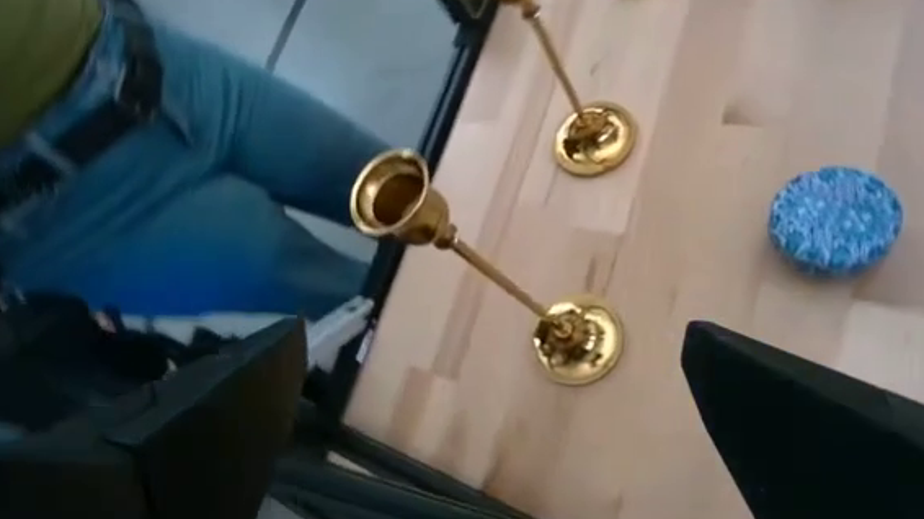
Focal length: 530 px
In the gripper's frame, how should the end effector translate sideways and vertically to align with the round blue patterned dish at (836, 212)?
Right by 0.201m, down by 0.024m.
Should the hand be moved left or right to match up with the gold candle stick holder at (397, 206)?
Left.
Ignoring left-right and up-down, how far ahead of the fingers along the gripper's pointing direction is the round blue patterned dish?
Roughly 0.185m.
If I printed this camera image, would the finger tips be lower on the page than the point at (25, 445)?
No.
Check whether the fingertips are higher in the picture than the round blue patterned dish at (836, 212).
No.
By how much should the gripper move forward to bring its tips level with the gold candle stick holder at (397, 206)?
Roughly 0.095m.
